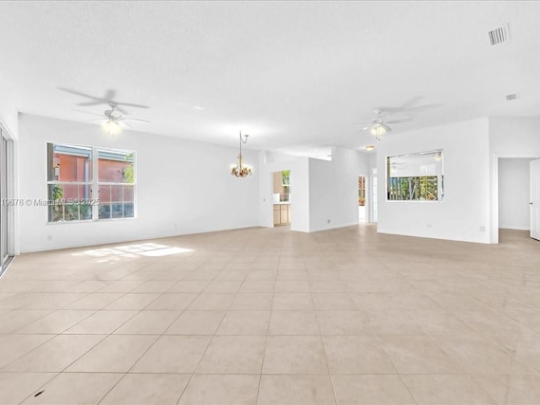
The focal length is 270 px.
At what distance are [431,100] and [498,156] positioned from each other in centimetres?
278

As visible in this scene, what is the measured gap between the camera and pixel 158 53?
11.6ft

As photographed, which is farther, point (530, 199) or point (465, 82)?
point (530, 199)

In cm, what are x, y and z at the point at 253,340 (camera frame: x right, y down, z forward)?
(-13, 112, 217)

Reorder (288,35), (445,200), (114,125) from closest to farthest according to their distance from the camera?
(288,35), (114,125), (445,200)

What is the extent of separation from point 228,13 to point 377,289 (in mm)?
3521

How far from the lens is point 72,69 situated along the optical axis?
4043 millimetres

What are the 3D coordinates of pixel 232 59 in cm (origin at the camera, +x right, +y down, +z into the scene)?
(-49, -194, 367)

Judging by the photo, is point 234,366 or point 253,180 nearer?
point 234,366

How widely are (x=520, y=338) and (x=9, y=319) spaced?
4573 mm

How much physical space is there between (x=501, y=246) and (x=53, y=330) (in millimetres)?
7915

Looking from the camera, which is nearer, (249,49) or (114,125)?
(249,49)

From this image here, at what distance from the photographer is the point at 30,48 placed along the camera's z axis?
139 inches

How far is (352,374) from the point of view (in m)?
1.72

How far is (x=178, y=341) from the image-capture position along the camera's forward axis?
2.20 metres

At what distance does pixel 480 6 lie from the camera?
8.44ft

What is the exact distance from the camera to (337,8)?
2.65 m

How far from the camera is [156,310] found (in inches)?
112

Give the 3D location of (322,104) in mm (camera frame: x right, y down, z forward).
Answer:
(1073, -1991, 5430)

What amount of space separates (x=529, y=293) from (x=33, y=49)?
265 inches

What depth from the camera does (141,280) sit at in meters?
3.92

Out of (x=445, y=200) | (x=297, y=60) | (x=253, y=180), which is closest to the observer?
(x=297, y=60)

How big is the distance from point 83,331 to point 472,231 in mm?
7850
